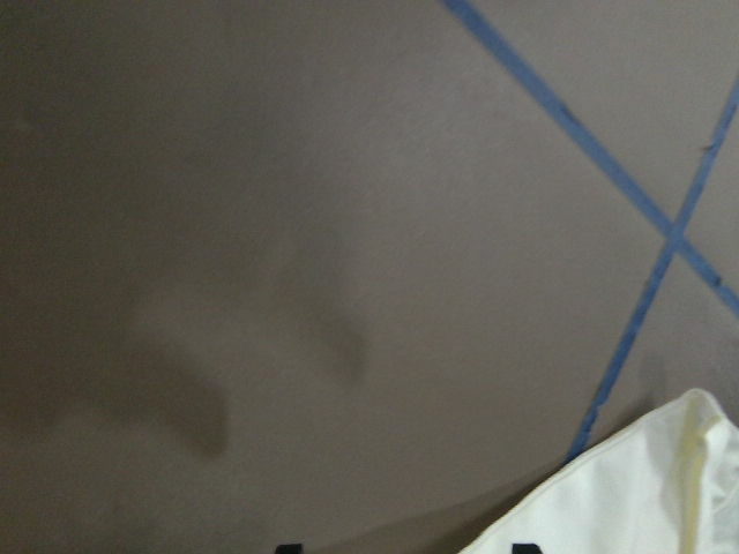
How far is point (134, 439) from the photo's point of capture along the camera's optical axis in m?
0.175

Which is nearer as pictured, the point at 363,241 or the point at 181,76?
the point at 181,76

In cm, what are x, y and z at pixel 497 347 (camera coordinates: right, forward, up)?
(5.7, 24.1, -3.0)

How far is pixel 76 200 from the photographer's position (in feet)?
0.531

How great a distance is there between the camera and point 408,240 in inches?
8.51

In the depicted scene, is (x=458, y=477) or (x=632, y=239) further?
(x=632, y=239)

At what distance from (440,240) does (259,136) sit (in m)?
0.084

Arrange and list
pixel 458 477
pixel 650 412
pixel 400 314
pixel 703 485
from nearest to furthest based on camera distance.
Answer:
pixel 400 314 < pixel 458 477 < pixel 650 412 < pixel 703 485

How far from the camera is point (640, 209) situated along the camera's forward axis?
277 mm

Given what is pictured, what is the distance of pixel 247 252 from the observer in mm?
187

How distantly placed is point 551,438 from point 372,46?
19.6cm

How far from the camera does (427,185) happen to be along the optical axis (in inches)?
8.57

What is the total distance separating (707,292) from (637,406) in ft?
0.267

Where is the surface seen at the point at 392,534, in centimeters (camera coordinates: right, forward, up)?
(0.9, 22.5, -10.7)

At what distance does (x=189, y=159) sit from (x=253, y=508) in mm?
125

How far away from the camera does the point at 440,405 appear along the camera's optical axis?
0.230 metres

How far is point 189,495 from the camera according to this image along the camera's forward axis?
185mm

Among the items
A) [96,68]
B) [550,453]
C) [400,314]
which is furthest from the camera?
[550,453]

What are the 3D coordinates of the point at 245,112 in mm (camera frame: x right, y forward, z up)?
(-42, 182, 57)

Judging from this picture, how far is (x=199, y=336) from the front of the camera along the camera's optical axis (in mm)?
182

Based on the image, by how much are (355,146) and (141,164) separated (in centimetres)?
7.5

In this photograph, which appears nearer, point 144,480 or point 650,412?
point 144,480

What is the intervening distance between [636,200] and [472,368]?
12.8 centimetres
